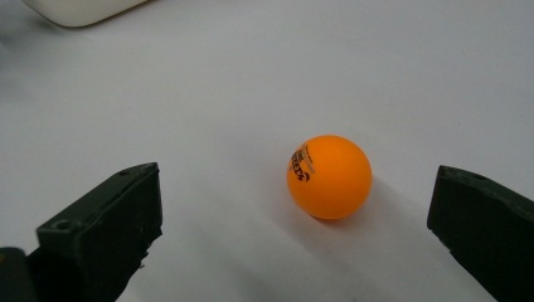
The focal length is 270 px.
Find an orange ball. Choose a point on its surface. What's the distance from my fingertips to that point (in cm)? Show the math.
Where the fingertips would meet: at (288, 166), depth ≈ 11.2 cm
Orange ball: at (329, 166), depth ≈ 11.7 cm
Ahead = object depth - fingertip depth = 11.7 - 11.2 = 0.5 cm
Right of the fingertips ≈ 1.8 cm
Down from the fingertips ≈ 0.0 cm
Distance = √(ahead² + right² + down²) = √(0.5² + 1.8² + 0.0²) = 1.9 cm
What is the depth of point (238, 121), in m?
0.19
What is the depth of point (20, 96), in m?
0.21
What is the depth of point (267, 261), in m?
0.13
